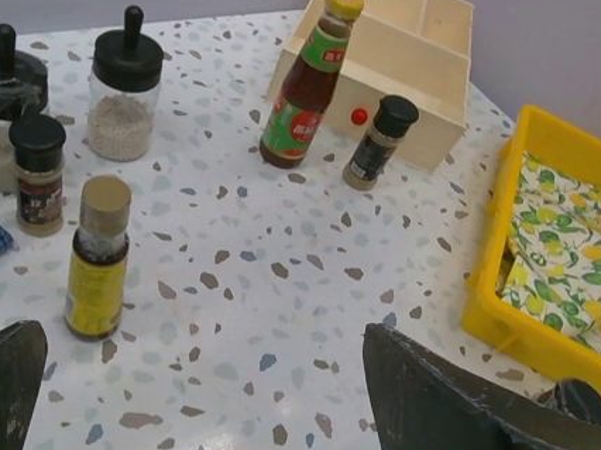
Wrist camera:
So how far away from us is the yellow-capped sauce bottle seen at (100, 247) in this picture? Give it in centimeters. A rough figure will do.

Somewhere near 34 cm.

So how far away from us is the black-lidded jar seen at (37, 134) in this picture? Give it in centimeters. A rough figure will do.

Somewhere near 40 cm.

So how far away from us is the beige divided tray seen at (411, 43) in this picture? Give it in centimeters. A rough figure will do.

Somewhere near 73 cm.

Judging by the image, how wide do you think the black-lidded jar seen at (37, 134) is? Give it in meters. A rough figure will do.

0.03 m, roughly.

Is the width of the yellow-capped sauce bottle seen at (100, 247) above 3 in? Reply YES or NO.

NO

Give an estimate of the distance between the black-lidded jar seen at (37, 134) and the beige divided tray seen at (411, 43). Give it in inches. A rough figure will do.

roughly 21 in

